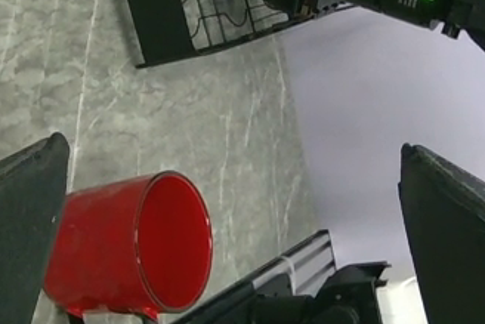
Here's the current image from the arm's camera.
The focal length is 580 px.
1. How much more forward travel do the fingers need to be level with the red mug?
6.3cm
2. The red mug, left of the hand or right of it?
Left
